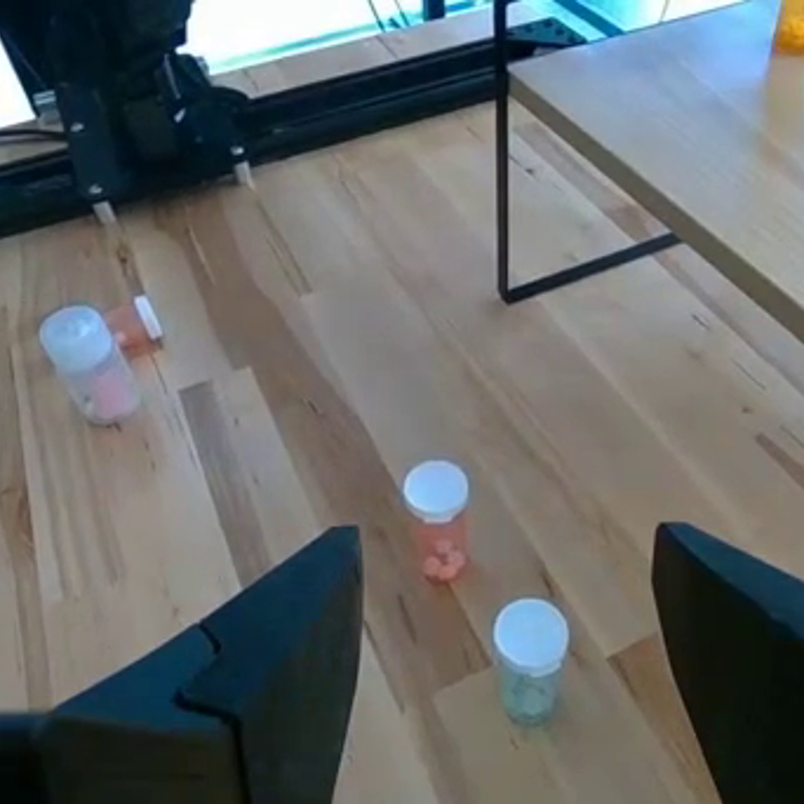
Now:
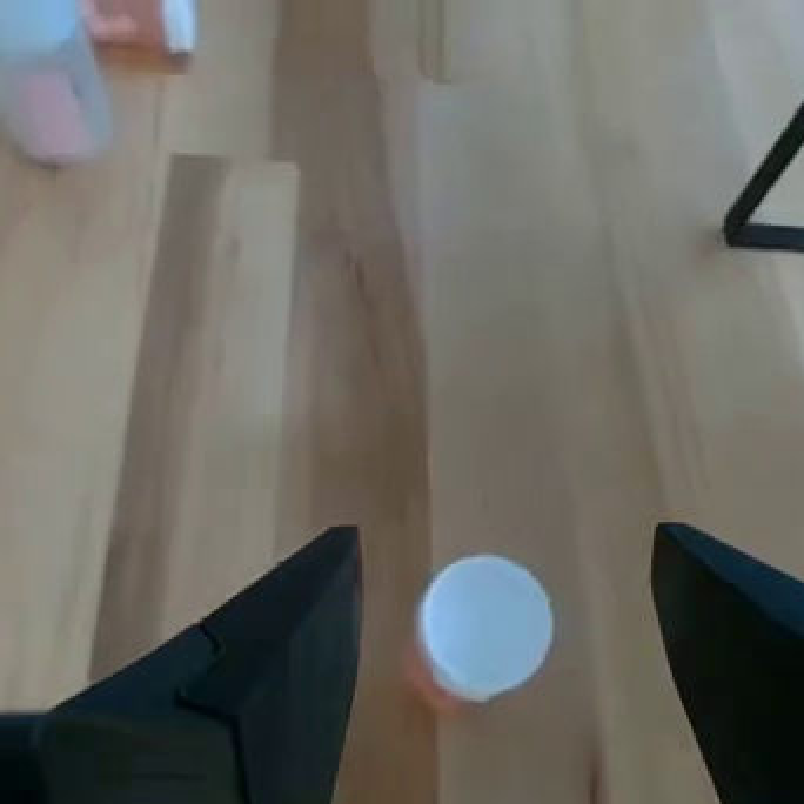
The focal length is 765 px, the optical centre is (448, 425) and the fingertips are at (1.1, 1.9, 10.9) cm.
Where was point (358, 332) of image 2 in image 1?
[324, 433]
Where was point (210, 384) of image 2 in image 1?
[256, 492]
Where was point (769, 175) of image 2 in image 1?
[503, 255]
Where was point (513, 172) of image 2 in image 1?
[372, 319]
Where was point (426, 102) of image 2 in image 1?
[307, 305]
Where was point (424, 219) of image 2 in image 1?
[334, 364]
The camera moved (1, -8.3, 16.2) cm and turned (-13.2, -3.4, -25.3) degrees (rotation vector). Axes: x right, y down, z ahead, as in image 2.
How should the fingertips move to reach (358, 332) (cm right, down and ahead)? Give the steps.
In image 1: (324, 433)
Lens distortion: small
Without the rotation = (324, 433) rotated by (13.2, 3.4, 25.3) degrees = (414, 215)
Shift in y = 215 - 332 = -117 px
Pixels from centre = 215 - 425 = -210 px
Depth = (focal length × move down - pixels from centre × move ahead) / shift = (765 × (-8.3) - (-210) × 16.2) / (-117) = (-6349.5 - (-3402)) / (-117) = -2947.5 / (-117) = 25.2 cm
Right of the camera = (x - centre x) × depth / focal length = (358 - 448) × 25.2 / 765 = -3.0 cm
Down from the camera = (y - centre y) × depth / focal length = (332 - 425) × 25.2 / 765 = -3.1 cm
Offset = (right, down, depth) - fingertips = (-3.0, -3.1, 25.2) - (1.1, 1.9, 10.9) = (-4.1, -5.0, 14.3) cm
Is that point where the fingertips would close? no
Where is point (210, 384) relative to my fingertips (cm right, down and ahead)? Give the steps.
In image 1: (256, 492)
Lens distortion: small
Without the rotation = (256, 492) rotated by (13.2, 3.4, 25.3) degrees = (328, 241)
Shift in y = 241 - 384 = -143 px
Pixels from centre = 241 - 425 = -184 px
Depth = (focal length × move down - pixels from centre × move ahead) / shift = (765 × (-8.3) - (-184) × 16.2) / (-143) = (-6349.5 - (-2980.8)) / (-143) = -3368.7 / (-143) = 23.6 cm
Right of the camera = (x - centre x) × depth / focal length = (210 - 448) × 23.6 / 765 = -7.3 cm
Down from the camera = (y - centre y) × depth / focal length = (384 - 425) × 23.6 / 765 = -1.3 cm
Offset = (right, down, depth) - fingertips = (-7.3, -1.3, 23.6) - (1.1, 1.9, 10.9) = (-8.4, -3.2, 12.7) cm
Is that point where the fingertips would close? no
